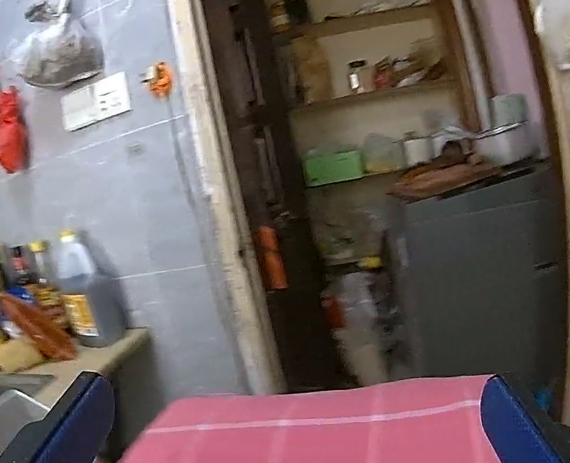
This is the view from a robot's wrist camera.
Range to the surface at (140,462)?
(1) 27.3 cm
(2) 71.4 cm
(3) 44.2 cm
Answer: 3
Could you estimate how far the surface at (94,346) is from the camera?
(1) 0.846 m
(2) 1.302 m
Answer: 1
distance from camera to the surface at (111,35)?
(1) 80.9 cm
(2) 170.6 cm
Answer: 1
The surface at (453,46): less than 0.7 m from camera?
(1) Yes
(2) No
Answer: 2
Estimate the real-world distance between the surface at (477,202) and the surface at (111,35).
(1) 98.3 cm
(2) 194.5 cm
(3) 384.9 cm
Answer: 1
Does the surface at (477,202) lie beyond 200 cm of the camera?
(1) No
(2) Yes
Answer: 1
